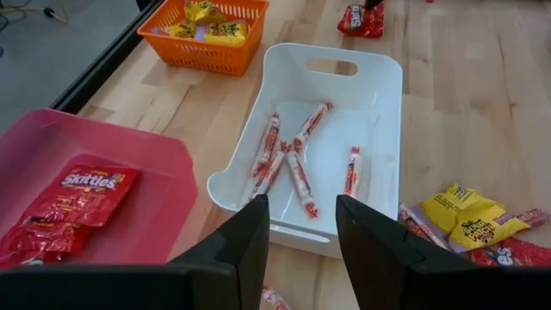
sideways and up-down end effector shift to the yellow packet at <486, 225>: right 168 mm and down 79 mm
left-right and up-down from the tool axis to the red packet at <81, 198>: left 206 mm and down 77 mm
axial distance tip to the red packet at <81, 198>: 147 mm
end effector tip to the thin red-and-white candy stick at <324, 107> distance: 241 mm
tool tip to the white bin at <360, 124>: 242 mm
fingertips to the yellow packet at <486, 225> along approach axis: 105 mm
